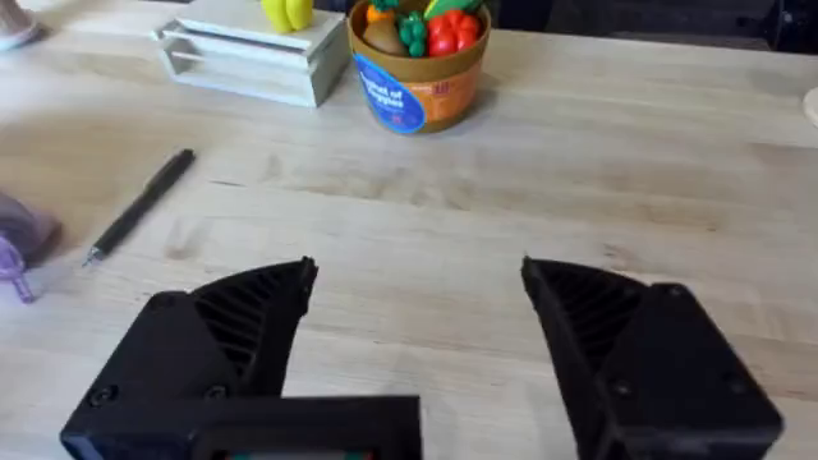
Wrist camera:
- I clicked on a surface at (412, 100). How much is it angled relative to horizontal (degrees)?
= 81
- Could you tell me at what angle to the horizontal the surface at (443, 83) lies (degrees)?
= 84
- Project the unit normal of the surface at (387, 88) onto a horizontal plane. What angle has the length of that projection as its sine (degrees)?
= 82
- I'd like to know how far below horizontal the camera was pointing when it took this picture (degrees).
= 55
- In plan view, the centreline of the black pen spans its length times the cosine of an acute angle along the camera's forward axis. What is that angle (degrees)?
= 24
